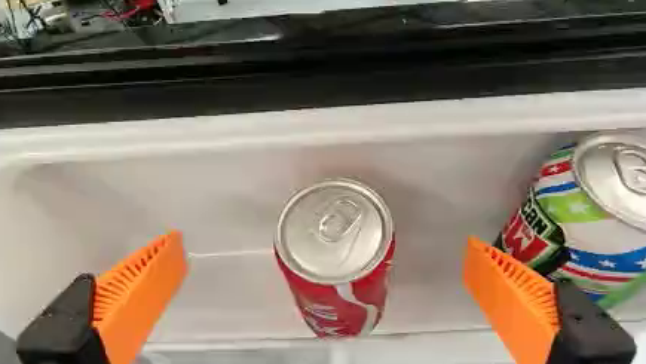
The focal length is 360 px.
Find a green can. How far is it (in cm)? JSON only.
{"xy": [618, 210], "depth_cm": 13.7}
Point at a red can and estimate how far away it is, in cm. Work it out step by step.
Pixel: (334, 241)
Edges: (276, 257), (391, 257)
Size in the image = 391 - 276 = 115 px
Physical size ~ 4.9 cm
Distance = focal length * physical size / size in the image = 360 * 4.9 / 115 = 15.3 cm
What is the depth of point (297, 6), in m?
1.742
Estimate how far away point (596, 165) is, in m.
0.152
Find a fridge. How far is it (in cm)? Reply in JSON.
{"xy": [83, 155], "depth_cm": 15.3}
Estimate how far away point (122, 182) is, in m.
0.193
